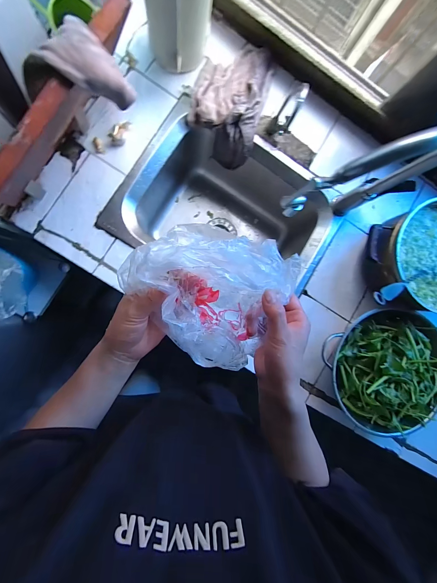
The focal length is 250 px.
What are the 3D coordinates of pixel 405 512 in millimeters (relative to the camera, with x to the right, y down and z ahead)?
(951, 1125, 1263)

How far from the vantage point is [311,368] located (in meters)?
0.618

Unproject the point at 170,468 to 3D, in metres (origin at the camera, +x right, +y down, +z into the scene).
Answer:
(-0.050, 0.183, 0.257)

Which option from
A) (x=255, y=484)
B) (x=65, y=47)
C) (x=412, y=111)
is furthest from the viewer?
(x=412, y=111)

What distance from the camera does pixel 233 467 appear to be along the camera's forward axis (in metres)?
0.268

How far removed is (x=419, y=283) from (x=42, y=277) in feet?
2.989

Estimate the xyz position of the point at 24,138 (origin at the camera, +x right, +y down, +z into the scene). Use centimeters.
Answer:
(-25.5, -20.1, 32.5)

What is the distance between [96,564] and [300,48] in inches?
34.66

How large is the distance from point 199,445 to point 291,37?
0.818 metres

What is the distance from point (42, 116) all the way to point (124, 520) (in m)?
0.467

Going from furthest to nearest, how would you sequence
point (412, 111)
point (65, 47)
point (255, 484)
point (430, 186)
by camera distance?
point (430, 186)
point (412, 111)
point (65, 47)
point (255, 484)

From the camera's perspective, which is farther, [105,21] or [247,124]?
[247,124]

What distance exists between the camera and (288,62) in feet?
1.960

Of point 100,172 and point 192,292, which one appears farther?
point 100,172

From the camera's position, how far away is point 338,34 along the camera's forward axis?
1.939 feet

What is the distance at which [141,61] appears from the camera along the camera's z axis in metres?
0.568

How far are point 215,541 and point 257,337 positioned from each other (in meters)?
0.190

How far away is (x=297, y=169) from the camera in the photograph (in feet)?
1.947

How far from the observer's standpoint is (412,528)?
1243 mm

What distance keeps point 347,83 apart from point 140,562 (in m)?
0.868

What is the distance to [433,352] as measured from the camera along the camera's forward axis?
0.564m

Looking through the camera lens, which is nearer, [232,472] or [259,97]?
[232,472]

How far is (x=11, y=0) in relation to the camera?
1.139 feet
